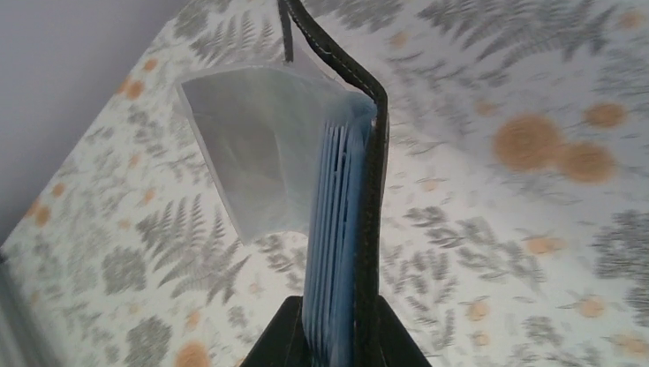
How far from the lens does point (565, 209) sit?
260 mm

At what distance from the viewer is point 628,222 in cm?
24.3

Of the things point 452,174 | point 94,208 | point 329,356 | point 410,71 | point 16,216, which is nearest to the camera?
point 329,356

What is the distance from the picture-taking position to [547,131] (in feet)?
0.918

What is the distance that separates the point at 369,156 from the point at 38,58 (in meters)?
0.553

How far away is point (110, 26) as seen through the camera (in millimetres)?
508

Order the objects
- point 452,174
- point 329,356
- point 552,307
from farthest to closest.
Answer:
point 452,174, point 552,307, point 329,356

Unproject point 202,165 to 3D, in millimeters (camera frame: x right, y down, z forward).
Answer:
(-131, -20, 411)

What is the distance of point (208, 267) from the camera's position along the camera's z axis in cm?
36.8

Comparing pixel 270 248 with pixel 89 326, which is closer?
pixel 270 248

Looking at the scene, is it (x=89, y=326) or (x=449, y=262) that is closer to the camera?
(x=449, y=262)

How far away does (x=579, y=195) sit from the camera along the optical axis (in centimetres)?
25.9

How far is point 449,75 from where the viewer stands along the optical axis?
325mm

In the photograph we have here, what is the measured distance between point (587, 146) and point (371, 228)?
262 millimetres

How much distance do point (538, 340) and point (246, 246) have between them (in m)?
0.245

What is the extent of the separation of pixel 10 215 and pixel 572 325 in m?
0.683

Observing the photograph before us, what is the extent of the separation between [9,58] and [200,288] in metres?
0.367

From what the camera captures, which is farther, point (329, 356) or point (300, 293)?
point (300, 293)

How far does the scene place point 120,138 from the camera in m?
0.482

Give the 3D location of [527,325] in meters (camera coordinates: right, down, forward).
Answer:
(0.136, 0.095, 0.250)

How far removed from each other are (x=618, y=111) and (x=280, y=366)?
1.012 feet

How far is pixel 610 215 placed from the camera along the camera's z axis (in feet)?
0.815

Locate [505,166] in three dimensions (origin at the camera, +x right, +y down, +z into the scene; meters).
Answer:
(0.138, -0.013, 0.285)
